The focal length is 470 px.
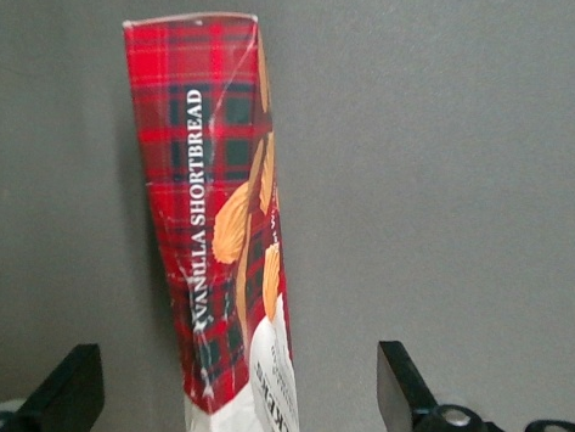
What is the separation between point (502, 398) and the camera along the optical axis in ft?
0.912

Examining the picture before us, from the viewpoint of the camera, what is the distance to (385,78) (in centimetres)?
24.3

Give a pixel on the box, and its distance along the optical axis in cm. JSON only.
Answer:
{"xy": [224, 263], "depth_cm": 14.5}

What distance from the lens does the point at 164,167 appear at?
0.137 m

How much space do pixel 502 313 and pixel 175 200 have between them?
0.210 m

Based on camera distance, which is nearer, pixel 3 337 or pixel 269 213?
pixel 269 213

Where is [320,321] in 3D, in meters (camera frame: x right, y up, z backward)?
(0.018, -0.058, -0.263)

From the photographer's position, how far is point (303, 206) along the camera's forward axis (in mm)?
251

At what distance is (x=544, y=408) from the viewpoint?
28.1 cm

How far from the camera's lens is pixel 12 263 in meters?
0.246

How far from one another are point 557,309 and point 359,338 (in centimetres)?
11.3

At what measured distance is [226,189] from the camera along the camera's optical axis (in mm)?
141

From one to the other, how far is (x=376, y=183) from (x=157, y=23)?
15.0 cm

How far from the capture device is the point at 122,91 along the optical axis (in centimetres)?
23.5

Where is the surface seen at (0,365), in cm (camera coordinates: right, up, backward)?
(-15.7, -8.2, -25.5)

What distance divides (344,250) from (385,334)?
0.177 ft

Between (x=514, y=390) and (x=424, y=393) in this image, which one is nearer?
(x=424, y=393)
